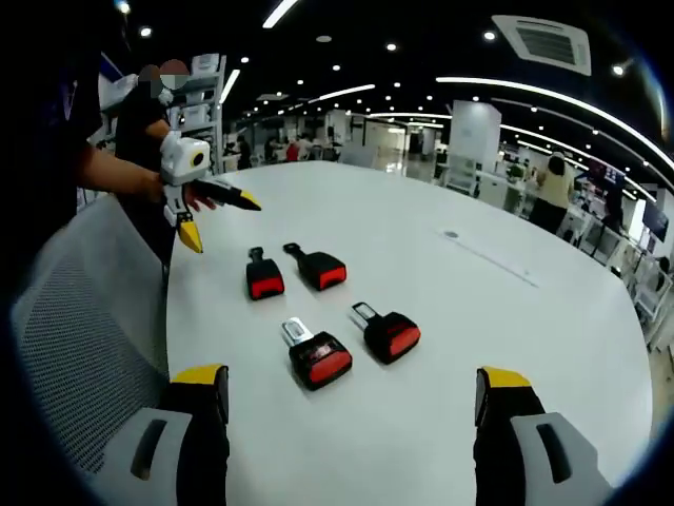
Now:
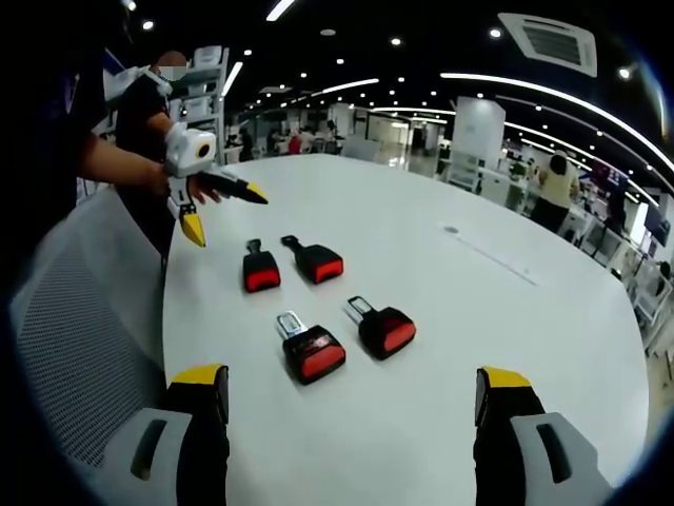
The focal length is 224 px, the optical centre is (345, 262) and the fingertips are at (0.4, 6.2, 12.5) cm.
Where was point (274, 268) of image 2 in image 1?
[277, 275]
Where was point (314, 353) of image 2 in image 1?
[321, 360]
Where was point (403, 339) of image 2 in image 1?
[408, 344]
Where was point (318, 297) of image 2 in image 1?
[322, 304]
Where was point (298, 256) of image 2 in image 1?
[301, 263]
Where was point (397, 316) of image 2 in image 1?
[401, 321]
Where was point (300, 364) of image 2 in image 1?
[307, 370]
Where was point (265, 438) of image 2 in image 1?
[273, 443]
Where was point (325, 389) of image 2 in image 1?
[332, 394]
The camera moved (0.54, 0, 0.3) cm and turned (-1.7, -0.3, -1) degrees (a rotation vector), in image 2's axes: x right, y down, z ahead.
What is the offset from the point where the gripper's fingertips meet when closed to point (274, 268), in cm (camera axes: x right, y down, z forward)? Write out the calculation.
In image 1: (277, 275)
Lens distortion: small
With the camera's turn undone = (277, 275) rotated by (1.7, 0.3, 1) degrees = (278, 267)
Parallax in x = 278 - 274 = 4 px, too small to triangulate
Estimated depth ≈ 30.2 cm
Right of the camera ≈ -9.9 cm
Down from the camera ≈ 0.8 cm
Offset = (right, down, depth) - fingertips = (-9.9, 0.8, 30.2) - (0.4, 6.2, 12.5) = (-10.3, -5.4, 17.7) cm
Between the fingers? no
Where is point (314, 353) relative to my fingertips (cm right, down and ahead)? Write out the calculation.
In image 1: (321, 360)
Lens distortion: small
With the camera's turn undone = (321, 360) rotated by (1.7, 0.3, 1) degrees = (321, 352)
Parallax in x = 321 - 314 = 7 px, too small to triangulate
Estimated depth ≈ 19.5 cm
Right of the camera ≈ -2.8 cm
Down from the camera ≈ 8.5 cm
Offset = (right, down, depth) - fingertips = (-2.8, 8.5, 19.5) - (0.4, 6.2, 12.5) = (-3.2, 2.3, 7.0) cm
Between the fingers? no
